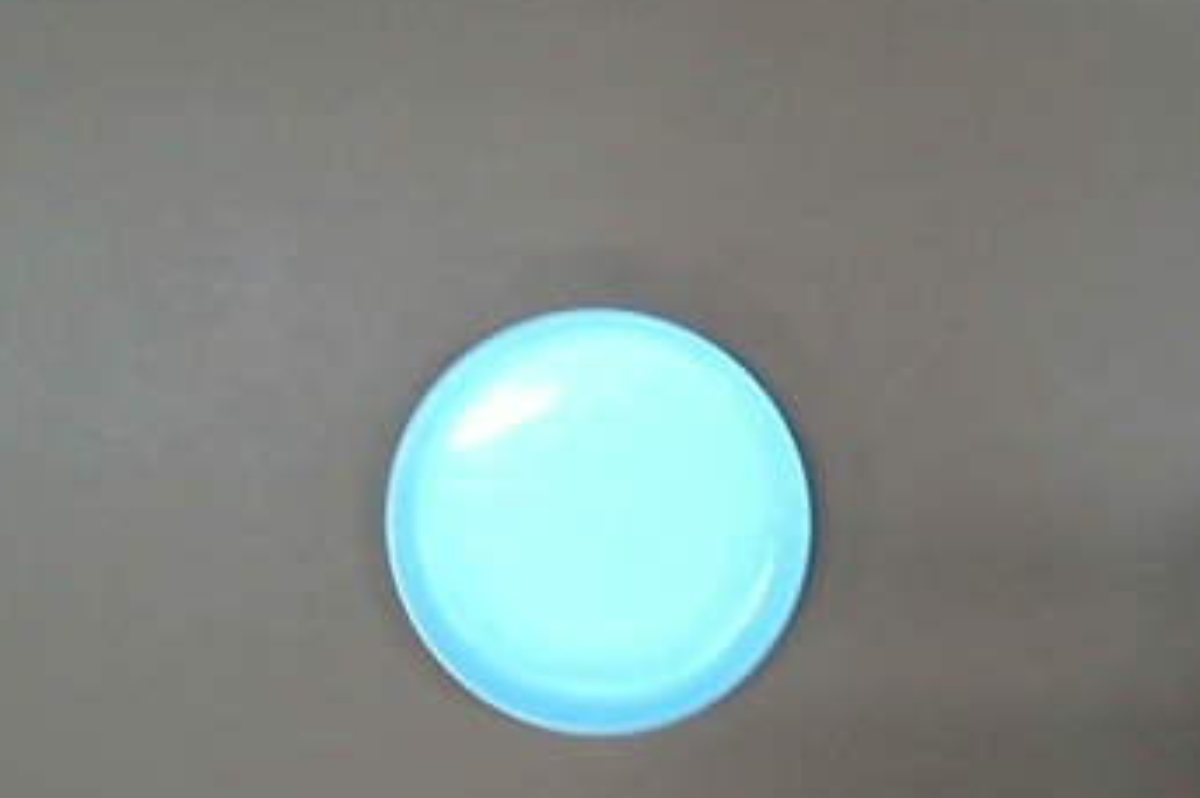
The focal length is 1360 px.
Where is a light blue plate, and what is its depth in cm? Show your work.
Pixel: (600, 516)
Edges: (386, 523), (809, 523)
Size in the image = 809 − 386 = 423 px
Real size ≈ 18.7 cm
Depth = focal length × real size ÷ size in the image = 1360 × 18.7 ÷ 423 = 60.1 cm
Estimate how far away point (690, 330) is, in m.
0.608
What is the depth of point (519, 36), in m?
0.598
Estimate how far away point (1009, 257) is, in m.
0.611
